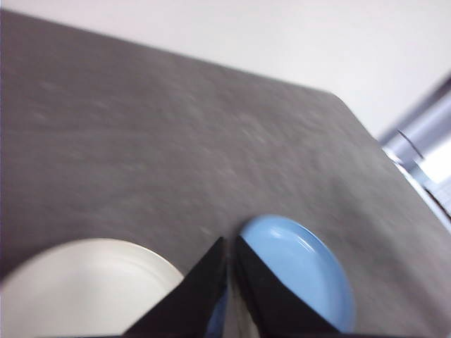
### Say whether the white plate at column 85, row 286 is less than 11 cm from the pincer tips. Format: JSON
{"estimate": false}

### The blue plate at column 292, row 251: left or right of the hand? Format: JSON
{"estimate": "right"}

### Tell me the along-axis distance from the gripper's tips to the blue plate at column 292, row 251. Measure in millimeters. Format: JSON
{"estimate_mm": 330}

